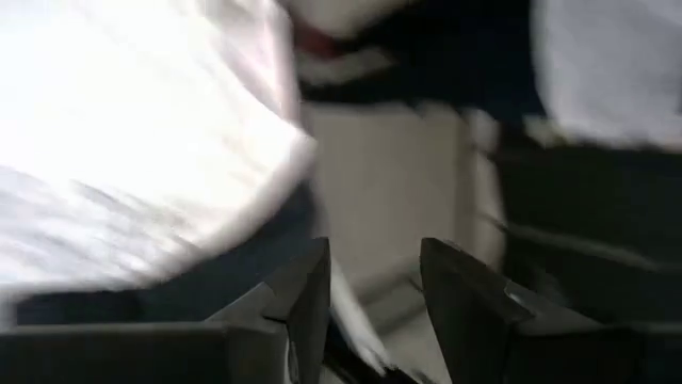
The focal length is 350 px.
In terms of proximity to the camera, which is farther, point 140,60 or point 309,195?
point 309,195

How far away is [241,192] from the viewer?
0.937 feet

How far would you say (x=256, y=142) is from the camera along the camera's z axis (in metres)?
0.289

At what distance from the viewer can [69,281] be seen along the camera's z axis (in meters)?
0.227

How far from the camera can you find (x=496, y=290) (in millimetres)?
70

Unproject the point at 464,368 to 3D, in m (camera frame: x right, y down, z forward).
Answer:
(0.027, 0.039, 0.077)

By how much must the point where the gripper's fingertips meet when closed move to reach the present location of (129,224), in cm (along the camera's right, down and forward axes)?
(-15.9, 0.1, 12.9)

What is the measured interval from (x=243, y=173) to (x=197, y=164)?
3.7cm

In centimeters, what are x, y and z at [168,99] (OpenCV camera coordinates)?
(-12.5, -6.8, 24.4)

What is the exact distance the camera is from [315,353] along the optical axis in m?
0.082

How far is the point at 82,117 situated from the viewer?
0.216m

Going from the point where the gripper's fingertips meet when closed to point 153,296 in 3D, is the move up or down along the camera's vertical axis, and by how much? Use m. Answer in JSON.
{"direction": "down", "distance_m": 0.056}

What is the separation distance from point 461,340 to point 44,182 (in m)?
0.252

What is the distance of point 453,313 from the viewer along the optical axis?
0.082m

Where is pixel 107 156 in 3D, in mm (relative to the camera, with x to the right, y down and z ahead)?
(-156, -26, 225)

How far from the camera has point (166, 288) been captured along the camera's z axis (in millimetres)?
260

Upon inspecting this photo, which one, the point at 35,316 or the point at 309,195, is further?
the point at 309,195

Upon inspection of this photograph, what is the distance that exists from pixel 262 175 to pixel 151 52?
0.120m

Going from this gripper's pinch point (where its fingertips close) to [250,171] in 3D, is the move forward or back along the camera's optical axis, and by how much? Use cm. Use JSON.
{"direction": "forward", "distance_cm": 17.8}

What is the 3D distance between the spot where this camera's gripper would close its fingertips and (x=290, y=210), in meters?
0.219

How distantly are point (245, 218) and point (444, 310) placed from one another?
23.1 centimetres

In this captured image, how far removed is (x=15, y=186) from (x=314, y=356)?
22.7 centimetres

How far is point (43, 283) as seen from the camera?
0.721 ft

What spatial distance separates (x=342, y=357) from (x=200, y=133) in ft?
0.847
